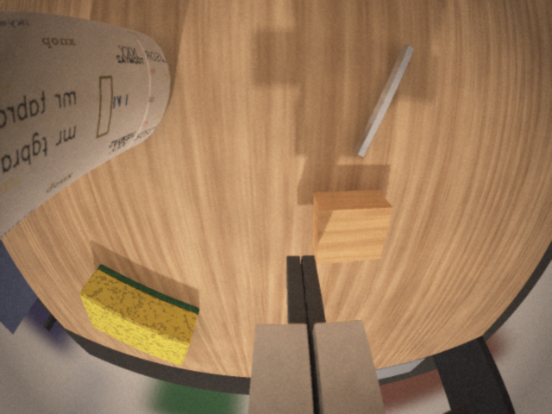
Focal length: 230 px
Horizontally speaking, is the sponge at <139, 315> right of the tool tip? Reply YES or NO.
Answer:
NO.
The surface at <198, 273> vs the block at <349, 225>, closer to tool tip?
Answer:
block at <349, 225>
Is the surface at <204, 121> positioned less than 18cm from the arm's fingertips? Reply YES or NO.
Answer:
YES.
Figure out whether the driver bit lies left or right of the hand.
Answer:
right
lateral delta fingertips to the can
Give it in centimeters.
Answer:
left: 6.3
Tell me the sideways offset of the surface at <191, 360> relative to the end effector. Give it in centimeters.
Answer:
left: 13.0
